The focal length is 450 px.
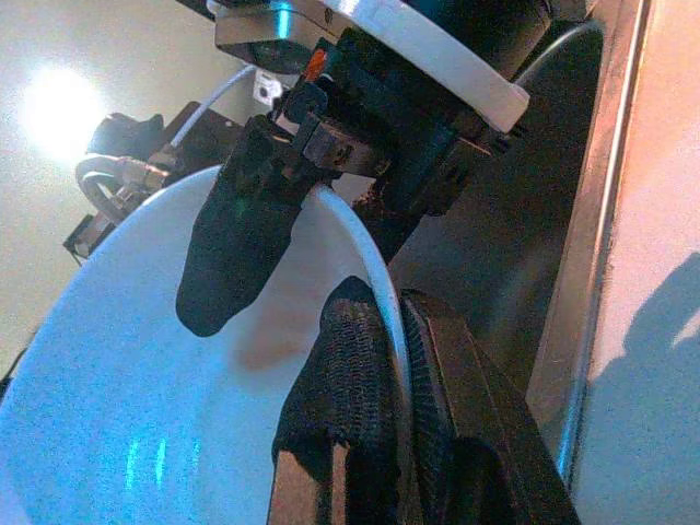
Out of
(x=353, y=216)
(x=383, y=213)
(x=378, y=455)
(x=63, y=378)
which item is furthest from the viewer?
(x=63, y=378)

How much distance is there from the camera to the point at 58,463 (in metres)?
0.149

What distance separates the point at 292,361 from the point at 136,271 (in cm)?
6.7

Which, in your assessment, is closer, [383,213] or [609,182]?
[383,213]

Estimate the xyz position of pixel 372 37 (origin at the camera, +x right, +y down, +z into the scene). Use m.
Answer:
(0.005, -0.052, 0.100)

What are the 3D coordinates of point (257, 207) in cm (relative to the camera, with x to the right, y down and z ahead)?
(-2.4, -1.5, 11.5)

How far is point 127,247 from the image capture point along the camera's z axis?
0.155 meters

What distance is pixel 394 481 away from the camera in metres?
0.061

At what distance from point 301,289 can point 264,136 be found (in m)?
0.049

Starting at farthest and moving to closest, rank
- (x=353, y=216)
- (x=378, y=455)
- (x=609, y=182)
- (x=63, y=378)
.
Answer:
1. (x=609, y=182)
2. (x=63, y=378)
3. (x=353, y=216)
4. (x=378, y=455)

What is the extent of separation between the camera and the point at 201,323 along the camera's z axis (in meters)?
0.141

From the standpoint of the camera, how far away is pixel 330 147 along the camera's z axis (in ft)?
0.331

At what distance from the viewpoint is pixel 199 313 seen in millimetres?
140

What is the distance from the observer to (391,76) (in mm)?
105

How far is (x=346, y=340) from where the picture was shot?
0.072 meters

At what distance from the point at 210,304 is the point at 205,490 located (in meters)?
0.066

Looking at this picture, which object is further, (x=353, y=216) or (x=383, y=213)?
(x=383, y=213)

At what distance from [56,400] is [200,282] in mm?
75

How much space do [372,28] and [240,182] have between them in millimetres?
49

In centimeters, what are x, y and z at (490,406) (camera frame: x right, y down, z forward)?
(2.0, 2.1, 6.4)

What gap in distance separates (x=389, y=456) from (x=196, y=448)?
0.121 metres

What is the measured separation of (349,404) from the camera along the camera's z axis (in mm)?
63

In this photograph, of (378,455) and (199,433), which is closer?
(378,455)
